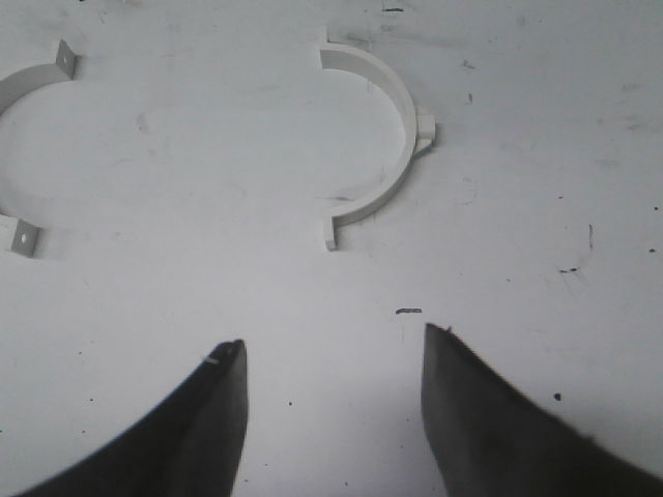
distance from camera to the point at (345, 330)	30.3 cm.
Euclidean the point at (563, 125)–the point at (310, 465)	25.9 cm.
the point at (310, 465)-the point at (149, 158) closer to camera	The point at (310, 465).
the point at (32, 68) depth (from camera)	35.1 cm.
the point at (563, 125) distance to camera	33.0 cm.
